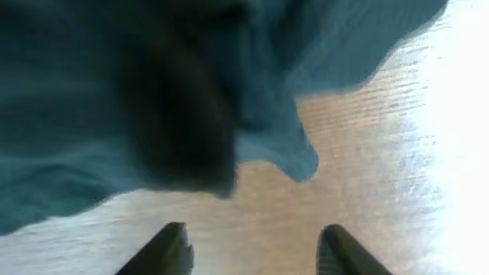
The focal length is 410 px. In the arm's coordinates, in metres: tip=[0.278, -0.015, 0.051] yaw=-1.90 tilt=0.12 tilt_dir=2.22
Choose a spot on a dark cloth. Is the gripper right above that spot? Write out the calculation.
Dark cloth: pixel (105, 12)
Where the gripper would land: (263, 109)
Offset right in the image ≈ -0.053 m
Offset up in the image ≈ 0.032 m
Image right, in the arm's axes = (cos(yaw), sin(yaw)) = (cos(-1.90), sin(-1.90)) = (-0.323, -0.946)
Image up, in the arm's axes = (-sin(yaw), cos(yaw)) = (0.946, -0.323)
Move = offset right × image right + offset up × image up = -0.053 × (-0.323, -0.946) + 0.032 × (0.946, -0.323) = (0.047, 0.040) m
New position = tip + move = (0.278, -0.015) + (0.047, 0.040) = (0.325, 0.025) m
Distance to move = √(0.047² + 0.040²) = 0.062 m
Lined up (within 0.02 m)? 0.062 ≥ 0.02, so no
